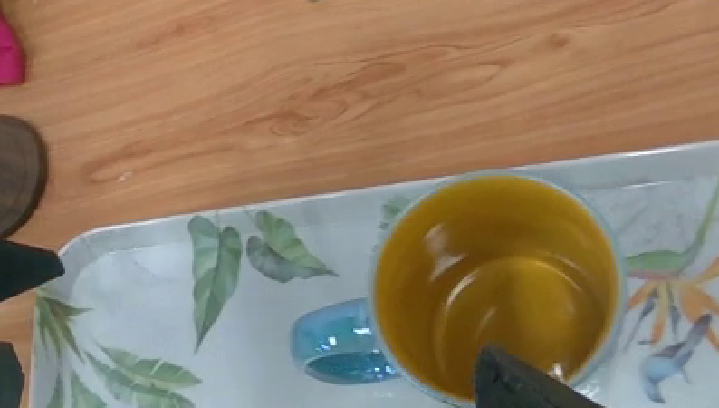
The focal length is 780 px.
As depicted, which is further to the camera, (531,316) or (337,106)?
(337,106)

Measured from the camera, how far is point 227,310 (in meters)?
0.420

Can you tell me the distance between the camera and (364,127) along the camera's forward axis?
1.434 ft

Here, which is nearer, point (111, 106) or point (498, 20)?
point (498, 20)

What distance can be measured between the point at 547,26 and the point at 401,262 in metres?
0.195

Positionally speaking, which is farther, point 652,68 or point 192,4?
point 192,4

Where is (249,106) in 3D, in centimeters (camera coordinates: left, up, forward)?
(6.6, 5.7, 46.1)

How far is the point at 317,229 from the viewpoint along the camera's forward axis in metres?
0.421

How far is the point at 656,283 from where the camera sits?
14.47 inches

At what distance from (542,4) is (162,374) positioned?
28.5 cm

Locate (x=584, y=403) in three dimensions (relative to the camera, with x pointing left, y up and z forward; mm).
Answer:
(-32, -29, 114)

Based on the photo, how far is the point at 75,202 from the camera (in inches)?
18.77

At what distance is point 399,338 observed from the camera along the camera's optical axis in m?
0.279

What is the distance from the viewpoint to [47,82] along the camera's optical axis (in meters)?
0.511

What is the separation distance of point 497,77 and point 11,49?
31.8 cm

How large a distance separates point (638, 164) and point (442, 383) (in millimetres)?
158

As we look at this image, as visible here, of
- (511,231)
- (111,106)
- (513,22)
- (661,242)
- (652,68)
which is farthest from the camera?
(111,106)

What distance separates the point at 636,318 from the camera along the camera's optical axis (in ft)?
1.196

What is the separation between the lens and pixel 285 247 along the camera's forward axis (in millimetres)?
422

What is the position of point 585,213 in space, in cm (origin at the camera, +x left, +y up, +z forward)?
(-7.5, -0.4, 27.1)

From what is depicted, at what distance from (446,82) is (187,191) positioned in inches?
6.31

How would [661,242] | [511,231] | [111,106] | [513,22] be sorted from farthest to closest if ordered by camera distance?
[111,106] > [513,22] > [661,242] > [511,231]

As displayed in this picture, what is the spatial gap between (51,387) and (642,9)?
37.9cm
